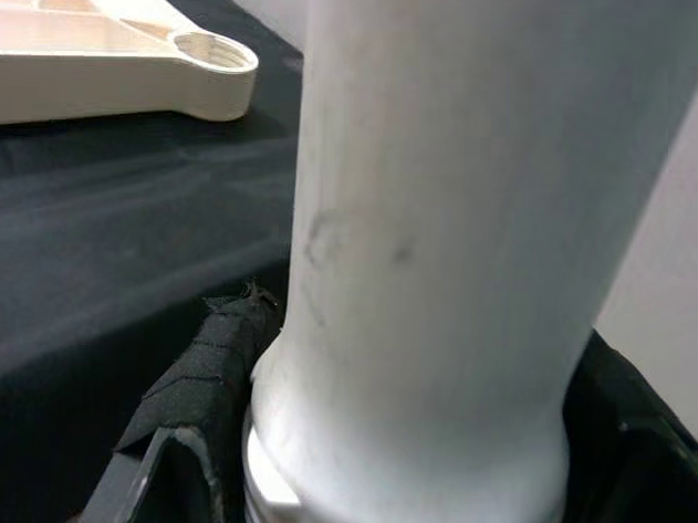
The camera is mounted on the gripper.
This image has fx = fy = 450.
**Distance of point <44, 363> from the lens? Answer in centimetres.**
Approximately 17.8 cm.

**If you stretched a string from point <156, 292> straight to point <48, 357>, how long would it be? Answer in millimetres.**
Approximately 48 mm.

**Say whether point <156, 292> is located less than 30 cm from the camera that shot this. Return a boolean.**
True

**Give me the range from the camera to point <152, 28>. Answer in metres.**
Approximately 0.303 m.

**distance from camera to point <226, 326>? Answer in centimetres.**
Approximately 7.7 cm.

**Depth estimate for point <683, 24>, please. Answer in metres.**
Approximately 0.042 m.

